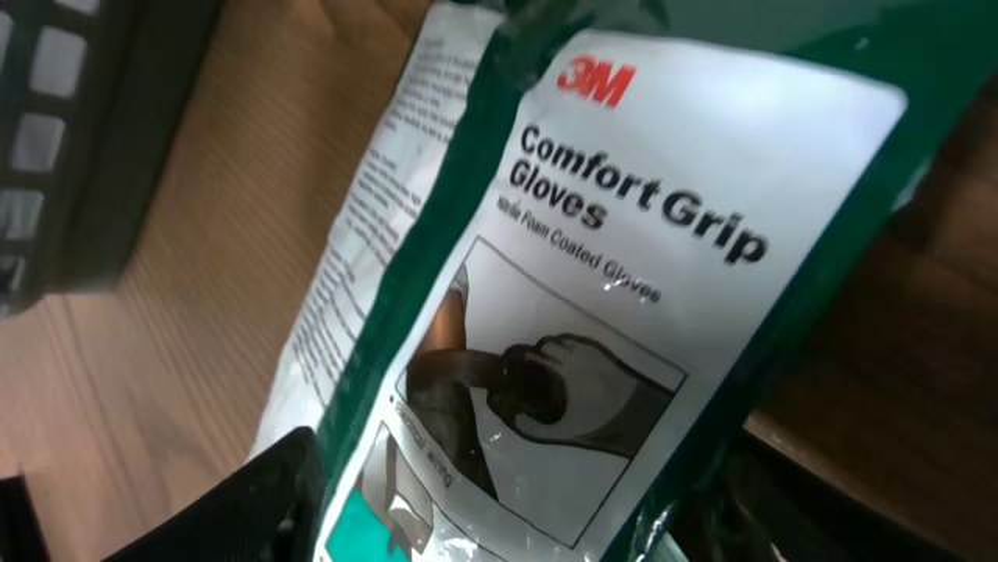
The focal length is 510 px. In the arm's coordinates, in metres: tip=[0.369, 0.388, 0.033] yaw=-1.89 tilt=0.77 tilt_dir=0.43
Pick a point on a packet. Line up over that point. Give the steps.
Packet: pixel (643, 161)
Where the gripper would land: (493, 464)
Offset right in the picture ≈ 0.029 m
Offset up in the picture ≈ 0.053 m
Picture right, in the arm's axes = (cos(yaw), sin(yaw)) = (cos(-1.89), sin(-1.89)) = (-0.314, -0.949)
Picture up, in the arm's axes = (-sin(yaw), cos(yaw)) = (0.949, -0.314)
Move = offset right × picture right + offset up × picture up = 0.029 × (-0.314, -0.949) + 0.053 × (0.949, -0.314) = (0.041, -0.044) m
New position = tip + move = (0.369, 0.388) + (0.041, -0.044) = (0.410, 0.344) m
Distance to move = √(0.041² + (-0.044)²) = 0.060 m
Lined up to begin with (within 0.02 m)? 0.060 ≥ 0.02, so no
